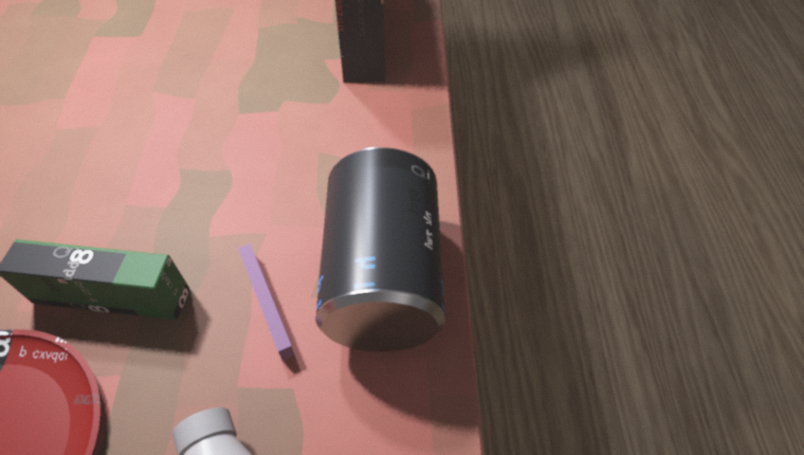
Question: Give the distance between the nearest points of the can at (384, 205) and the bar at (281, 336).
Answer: 2.2 cm

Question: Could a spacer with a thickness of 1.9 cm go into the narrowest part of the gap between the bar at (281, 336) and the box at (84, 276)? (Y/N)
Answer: Y

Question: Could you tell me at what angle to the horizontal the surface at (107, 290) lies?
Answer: 90 deg

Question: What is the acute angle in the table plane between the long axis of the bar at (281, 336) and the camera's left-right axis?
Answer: 64 deg

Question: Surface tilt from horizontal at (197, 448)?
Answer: 24 deg

